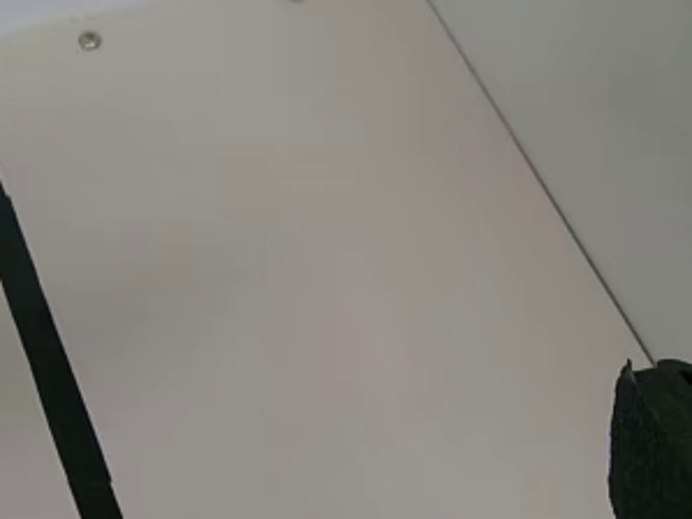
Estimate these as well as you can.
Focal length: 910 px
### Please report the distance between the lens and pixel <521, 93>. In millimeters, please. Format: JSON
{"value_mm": 572}

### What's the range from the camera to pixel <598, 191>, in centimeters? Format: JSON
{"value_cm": 53.1}

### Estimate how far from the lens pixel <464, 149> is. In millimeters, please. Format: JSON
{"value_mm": 580}

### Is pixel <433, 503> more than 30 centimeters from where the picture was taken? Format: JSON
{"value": true}

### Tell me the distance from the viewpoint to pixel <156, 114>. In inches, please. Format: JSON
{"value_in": 22.1}

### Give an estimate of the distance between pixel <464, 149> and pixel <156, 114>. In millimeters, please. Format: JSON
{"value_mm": 191}

